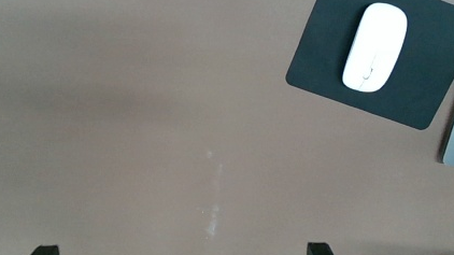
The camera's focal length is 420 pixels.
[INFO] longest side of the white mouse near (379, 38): 111 millimeters.
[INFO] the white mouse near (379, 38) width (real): 59 millimeters.
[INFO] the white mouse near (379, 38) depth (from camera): 502 millimeters.
